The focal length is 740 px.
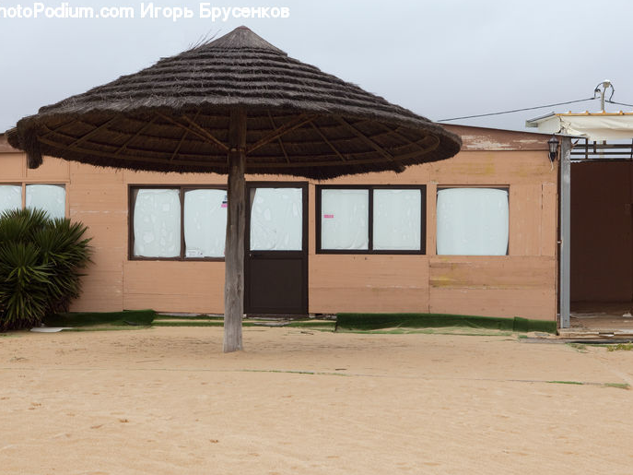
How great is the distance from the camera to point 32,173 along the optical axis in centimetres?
1081

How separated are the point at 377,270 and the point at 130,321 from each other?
3.59 meters

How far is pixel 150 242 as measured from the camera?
10761 millimetres

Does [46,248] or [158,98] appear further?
[46,248]

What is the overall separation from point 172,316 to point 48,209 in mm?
2455

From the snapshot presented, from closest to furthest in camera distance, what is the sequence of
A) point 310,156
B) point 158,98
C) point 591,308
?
point 158,98, point 310,156, point 591,308

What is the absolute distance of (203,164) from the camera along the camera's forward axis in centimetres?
901

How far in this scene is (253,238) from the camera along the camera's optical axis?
1065cm

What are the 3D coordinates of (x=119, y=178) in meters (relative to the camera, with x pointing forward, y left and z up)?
(10.77, 2.89, 0.86)

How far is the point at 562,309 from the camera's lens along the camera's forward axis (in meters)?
10.1

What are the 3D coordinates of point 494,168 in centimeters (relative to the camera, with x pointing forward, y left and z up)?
(1024, -247, 96)

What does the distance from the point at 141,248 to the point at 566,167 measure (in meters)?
6.12

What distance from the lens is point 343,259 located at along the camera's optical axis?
34.1 feet

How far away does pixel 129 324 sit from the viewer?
1046 centimetres

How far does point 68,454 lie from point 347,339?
5.69 metres

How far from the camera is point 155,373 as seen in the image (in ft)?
19.7

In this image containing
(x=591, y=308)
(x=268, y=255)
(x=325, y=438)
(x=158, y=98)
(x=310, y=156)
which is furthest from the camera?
(x=591, y=308)

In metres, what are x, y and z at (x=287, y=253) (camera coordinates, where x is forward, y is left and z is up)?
(10.52, 0.41, -0.22)

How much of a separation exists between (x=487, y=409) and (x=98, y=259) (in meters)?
7.31

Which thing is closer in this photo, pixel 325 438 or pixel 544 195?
pixel 325 438

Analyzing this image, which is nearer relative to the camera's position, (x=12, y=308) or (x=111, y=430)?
(x=111, y=430)

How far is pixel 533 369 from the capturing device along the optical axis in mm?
6665

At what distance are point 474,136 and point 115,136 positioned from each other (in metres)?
4.91
